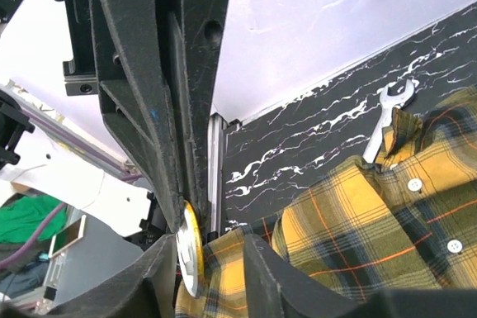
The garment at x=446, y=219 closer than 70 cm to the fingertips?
yes
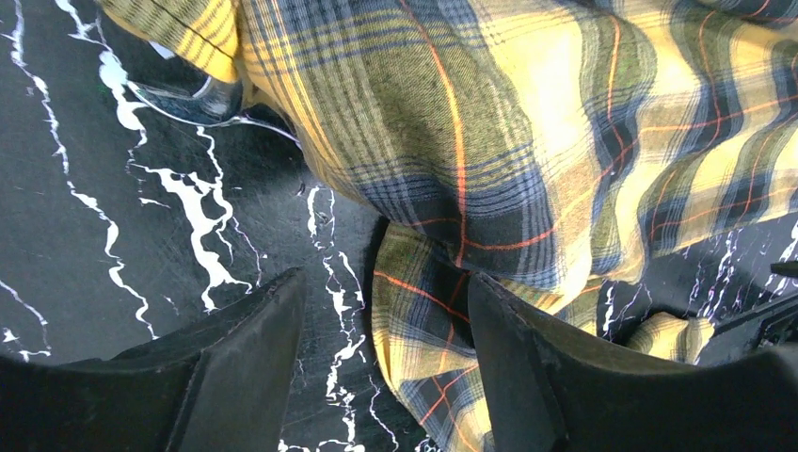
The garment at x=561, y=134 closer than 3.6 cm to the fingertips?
no
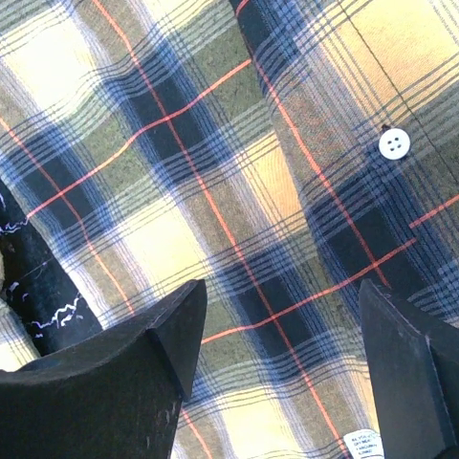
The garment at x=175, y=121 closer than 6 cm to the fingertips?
no
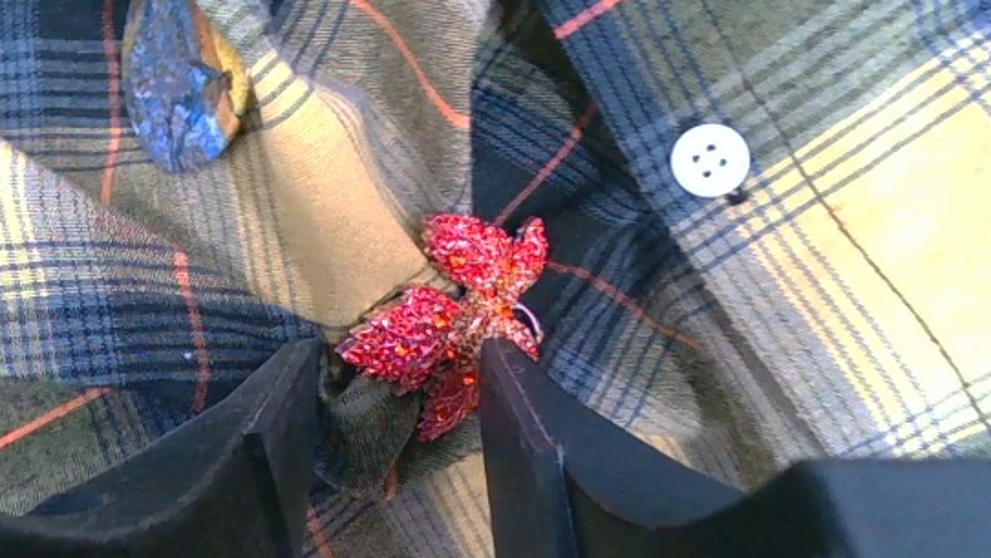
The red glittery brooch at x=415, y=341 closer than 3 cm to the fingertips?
yes
